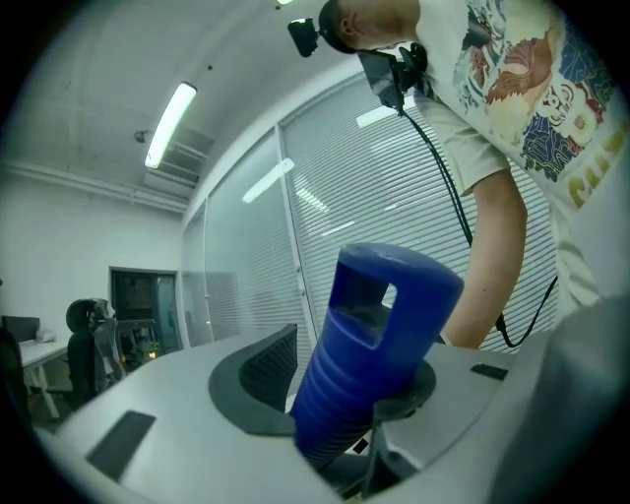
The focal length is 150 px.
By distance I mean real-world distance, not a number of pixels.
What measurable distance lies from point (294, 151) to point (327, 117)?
0.344 m

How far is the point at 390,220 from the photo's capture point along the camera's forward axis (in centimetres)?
60.7

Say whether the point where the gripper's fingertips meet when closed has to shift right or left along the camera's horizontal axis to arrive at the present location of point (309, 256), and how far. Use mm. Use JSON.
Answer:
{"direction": "left", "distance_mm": 57}

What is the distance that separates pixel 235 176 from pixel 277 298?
134.0cm

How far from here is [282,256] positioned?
877 mm

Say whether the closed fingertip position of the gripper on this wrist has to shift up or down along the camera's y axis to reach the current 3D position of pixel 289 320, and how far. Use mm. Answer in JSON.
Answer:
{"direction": "down", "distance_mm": 334}

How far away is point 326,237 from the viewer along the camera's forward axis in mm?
757

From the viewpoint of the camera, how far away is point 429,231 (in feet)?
1.706

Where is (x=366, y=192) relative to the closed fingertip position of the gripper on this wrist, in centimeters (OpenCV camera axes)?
(22.3, -34.4, 56.1)

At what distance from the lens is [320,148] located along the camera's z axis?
0.844 m

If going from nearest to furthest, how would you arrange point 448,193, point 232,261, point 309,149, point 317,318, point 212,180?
point 448,193
point 317,318
point 309,149
point 232,261
point 212,180

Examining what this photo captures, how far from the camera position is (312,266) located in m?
0.778

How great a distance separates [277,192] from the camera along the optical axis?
0.971 metres

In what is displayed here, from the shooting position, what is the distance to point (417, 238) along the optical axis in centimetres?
54.2

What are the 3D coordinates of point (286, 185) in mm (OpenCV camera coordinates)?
(-210, -442, 919)

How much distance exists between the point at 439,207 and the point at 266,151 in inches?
53.27

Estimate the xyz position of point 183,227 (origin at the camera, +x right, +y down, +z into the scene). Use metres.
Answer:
(-2.618, -0.479, 2.281)

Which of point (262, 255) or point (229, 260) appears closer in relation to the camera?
point (262, 255)

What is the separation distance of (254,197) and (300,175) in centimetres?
45.8

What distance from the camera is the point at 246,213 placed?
113.5cm

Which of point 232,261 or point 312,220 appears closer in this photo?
point 312,220

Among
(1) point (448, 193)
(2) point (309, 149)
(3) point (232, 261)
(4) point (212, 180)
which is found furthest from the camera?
(4) point (212, 180)

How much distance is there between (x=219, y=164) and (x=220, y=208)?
0.874 m

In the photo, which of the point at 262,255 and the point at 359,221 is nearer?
the point at 359,221

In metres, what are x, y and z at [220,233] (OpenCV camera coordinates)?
(-0.989, -0.190, 1.342)

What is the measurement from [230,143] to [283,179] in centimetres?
161.3

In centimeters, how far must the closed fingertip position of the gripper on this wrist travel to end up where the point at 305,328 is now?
72.7
